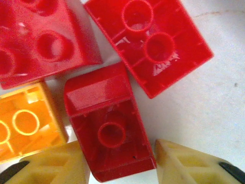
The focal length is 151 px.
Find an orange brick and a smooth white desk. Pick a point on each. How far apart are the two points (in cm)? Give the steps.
Orange brick: at (27, 122), depth ≈ 7.5 cm
Smooth white desk: at (214, 107), depth ≈ 8.9 cm
Difference in the image plane ≈ 10.4 cm
Depth difference = 8.9 - 7.5 = 1.4 cm
Straight-line distance = √(difference in the image plane² + depth difference²) = √(10.4² + 1.4²) = 10.5 cm
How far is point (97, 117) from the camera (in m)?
0.074
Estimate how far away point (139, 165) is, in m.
0.074
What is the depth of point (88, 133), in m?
0.073
